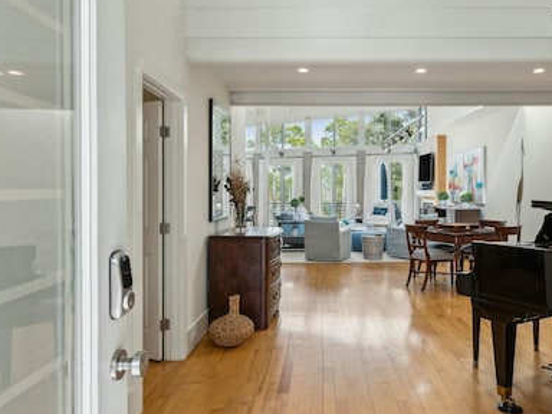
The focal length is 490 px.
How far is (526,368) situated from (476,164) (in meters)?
6.74

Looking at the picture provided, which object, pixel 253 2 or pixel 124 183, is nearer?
pixel 124 183

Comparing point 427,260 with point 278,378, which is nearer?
point 278,378

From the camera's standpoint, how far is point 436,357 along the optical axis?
3756mm

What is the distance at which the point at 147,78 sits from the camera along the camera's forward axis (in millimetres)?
3234

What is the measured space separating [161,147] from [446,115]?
881 cm

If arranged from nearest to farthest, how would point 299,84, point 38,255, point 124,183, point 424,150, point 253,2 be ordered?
point 38,255 → point 124,183 → point 253,2 → point 299,84 → point 424,150

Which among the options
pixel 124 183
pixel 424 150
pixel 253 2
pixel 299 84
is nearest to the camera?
pixel 124 183

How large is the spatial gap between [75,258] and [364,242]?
8.39 m

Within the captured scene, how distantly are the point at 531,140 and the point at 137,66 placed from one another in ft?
20.6

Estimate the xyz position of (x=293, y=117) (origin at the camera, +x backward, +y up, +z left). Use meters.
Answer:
(-14.54, 2.66, -0.57)

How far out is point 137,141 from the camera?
303cm

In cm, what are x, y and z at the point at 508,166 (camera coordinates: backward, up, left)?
(-808, 71, -402)

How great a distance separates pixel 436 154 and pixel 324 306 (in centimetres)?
730

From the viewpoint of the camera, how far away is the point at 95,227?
3.50 feet

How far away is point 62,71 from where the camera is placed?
106 cm

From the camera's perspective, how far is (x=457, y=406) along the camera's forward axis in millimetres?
2874

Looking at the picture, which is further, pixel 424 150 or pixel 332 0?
pixel 424 150

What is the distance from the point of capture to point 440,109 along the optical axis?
11.6 meters

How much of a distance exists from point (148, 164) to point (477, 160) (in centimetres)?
747

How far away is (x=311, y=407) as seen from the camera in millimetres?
2949

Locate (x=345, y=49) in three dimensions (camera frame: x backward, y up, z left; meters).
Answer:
(-4.02, 1.31, -0.59)

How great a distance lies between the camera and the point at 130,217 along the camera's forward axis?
293 centimetres
